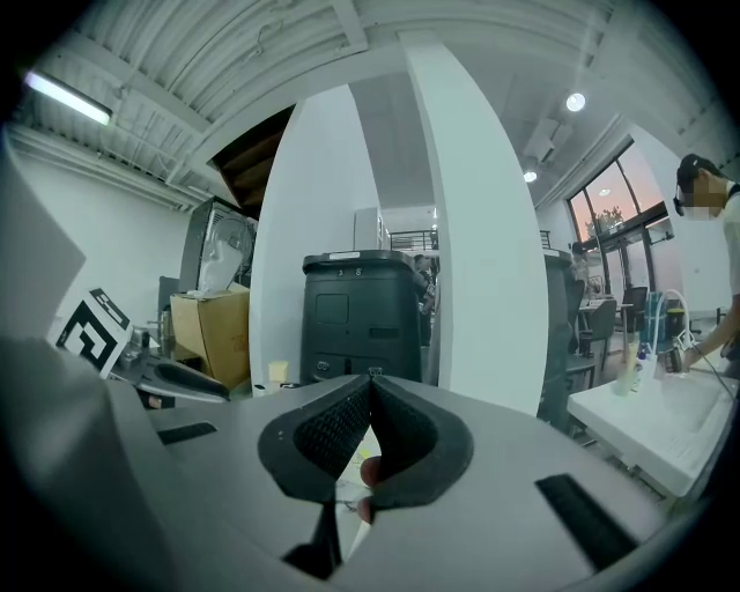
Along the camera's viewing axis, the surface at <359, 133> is 2.1 m out.
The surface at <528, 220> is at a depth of 0.3 m.
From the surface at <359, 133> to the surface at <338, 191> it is 1.5 m.
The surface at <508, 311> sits 0.3 m from the camera.
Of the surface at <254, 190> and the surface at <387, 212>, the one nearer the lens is the surface at <254, 190>.
